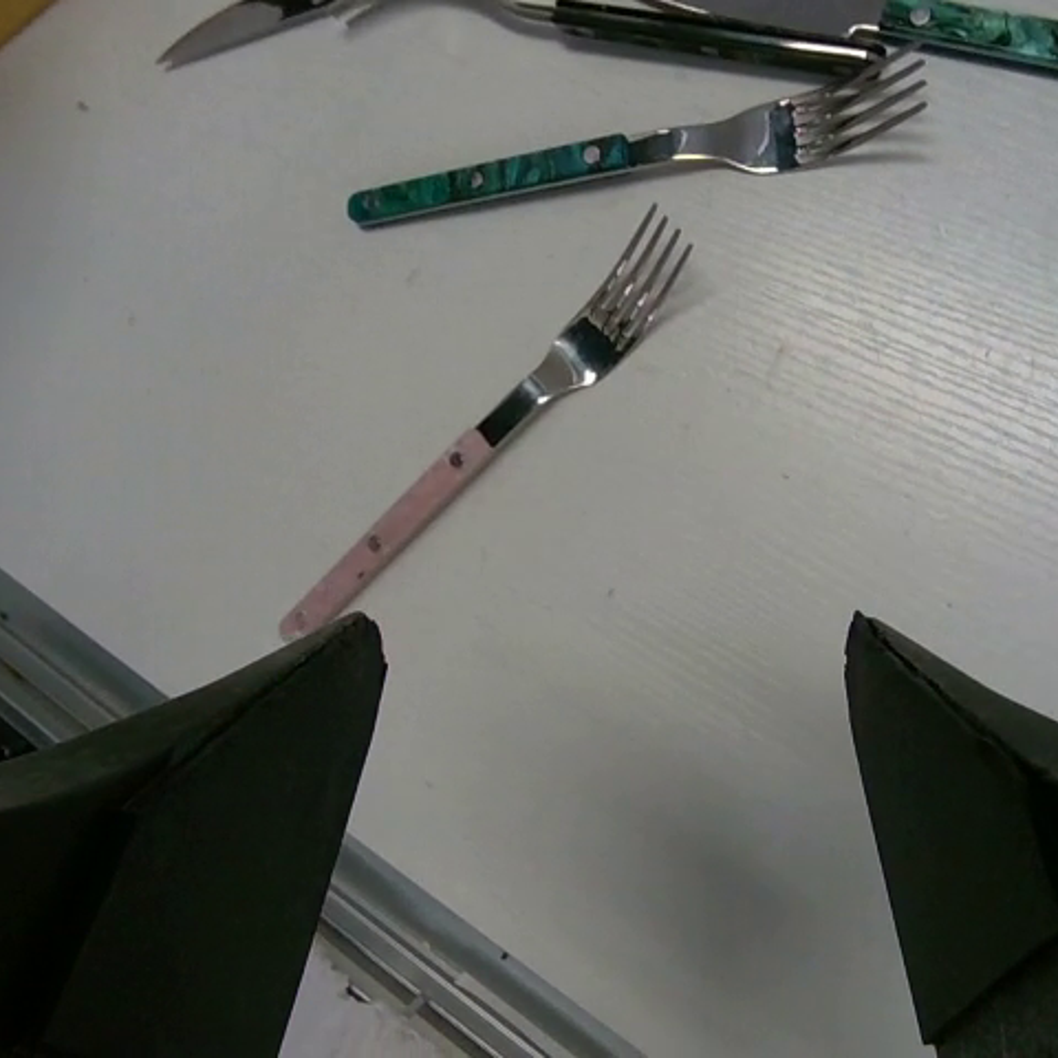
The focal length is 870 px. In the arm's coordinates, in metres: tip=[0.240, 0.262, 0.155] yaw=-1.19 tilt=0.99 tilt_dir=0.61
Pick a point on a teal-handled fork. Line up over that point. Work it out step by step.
Teal-handled fork: at (803, 131)
Going straight down, the gripper lands at: (771, 622)
Offset right in the picture ≈ 0.012 m
Offset up in the picture ≈ 0.161 m
Picture right, in the arm's axes = (cos(yaw), sin(yaw)) = (cos(-1.19), sin(-1.19)) = (0.372, -0.928)
Picture up, in the arm's axes = (-sin(yaw), cos(yaw)) = (0.928, 0.372)
Move = offset right × picture right + offset up × picture up = 0.012 × (0.372, -0.928) + 0.161 × (0.928, 0.372) = (0.154, 0.049) m
New position = tip + move = (0.240, 0.262) + (0.154, 0.049) = (0.394, 0.311) m
Distance to move = √(0.154² + 0.049²) = 0.162 m
Already lined up (within 0.02 m)? 0.162 ≥ 0.02, so no
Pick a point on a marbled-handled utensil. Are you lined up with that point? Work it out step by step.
Marbled-handled utensil: at (611, 325)
Going straight down, the gripper lands at: (771, 622)
Offset right in the picture ≈ -0.055 m
Offset up in the picture ≈ 0.103 m
Picture right, in the arm's axes = (cos(yaw), sin(yaw)) = (cos(-1.19), sin(-1.19)) = (0.372, -0.928)
Picture up, in the arm's axes = (-sin(yaw), cos(yaw)) = (0.928, 0.372)
Move = offset right × picture right + offset up × picture up = -0.055 × (0.372, -0.928) + 0.103 × (0.928, 0.372) = (0.075, 0.089) m
New position = tip + move = (0.240, 0.262) + (0.075, 0.089) = (0.315, 0.351) m
Distance to move = √(0.075² + 0.089²) = 0.116 m
Lined up (within 0.02 m)? 0.116 ≥ 0.02, so no
